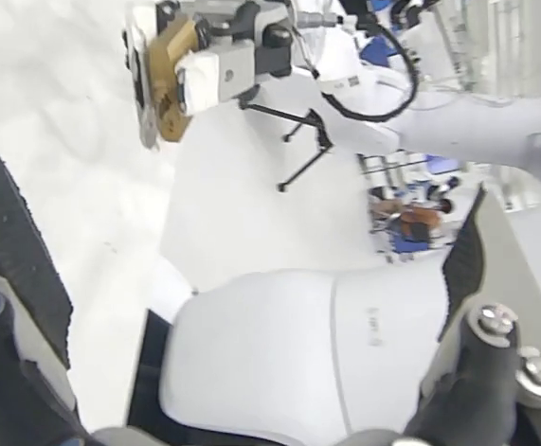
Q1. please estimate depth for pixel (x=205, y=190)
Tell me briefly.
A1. The distance between the lens and pixel (x=205, y=190) is 1.969 m.

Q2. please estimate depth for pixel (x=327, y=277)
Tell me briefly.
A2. The distance between the lens and pixel (x=327, y=277) is 0.523 m.

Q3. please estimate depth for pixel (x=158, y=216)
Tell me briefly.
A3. The distance between the lens and pixel (x=158, y=216) is 0.449 m.

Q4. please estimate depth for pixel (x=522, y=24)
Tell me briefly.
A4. The distance between the lens and pixel (x=522, y=24) is 5.124 m.

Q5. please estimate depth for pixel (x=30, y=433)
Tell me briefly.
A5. The distance between the lens and pixel (x=30, y=433) is 0.066 m.

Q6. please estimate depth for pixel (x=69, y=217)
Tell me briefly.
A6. The distance between the lens and pixel (x=69, y=217) is 0.335 m.

